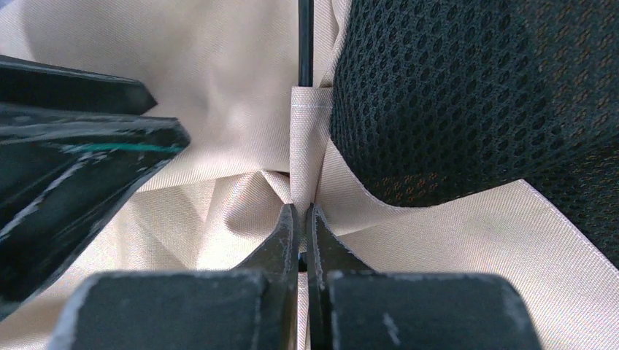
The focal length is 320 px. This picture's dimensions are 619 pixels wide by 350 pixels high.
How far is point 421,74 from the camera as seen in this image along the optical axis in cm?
11.7

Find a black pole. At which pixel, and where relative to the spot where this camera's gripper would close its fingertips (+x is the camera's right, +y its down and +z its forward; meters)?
(305, 43), offset (0.001, -0.070, -0.025)

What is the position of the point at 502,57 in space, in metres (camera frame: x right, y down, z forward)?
(0.069, -0.042, 0.111)

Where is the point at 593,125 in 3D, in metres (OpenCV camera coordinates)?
(0.094, -0.016, 0.103)

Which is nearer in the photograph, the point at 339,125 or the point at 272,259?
the point at 272,259

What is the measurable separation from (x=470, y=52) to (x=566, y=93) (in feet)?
0.11

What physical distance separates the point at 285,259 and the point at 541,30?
11.2 cm

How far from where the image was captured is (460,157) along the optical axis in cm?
12.0

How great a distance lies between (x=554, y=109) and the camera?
0.11 metres

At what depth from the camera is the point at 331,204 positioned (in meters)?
0.14

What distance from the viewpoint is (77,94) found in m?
0.13

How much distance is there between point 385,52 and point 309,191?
0.06 metres

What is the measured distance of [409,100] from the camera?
11.9 cm

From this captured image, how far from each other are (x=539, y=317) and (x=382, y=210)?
0.280ft

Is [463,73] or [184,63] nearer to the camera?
[463,73]

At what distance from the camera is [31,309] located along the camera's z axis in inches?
7.83

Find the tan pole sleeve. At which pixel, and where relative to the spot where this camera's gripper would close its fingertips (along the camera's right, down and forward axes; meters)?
[305, 138], offset (0.001, -0.033, -0.022)

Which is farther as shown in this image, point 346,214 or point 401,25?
point 346,214

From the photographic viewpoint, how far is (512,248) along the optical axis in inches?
5.32
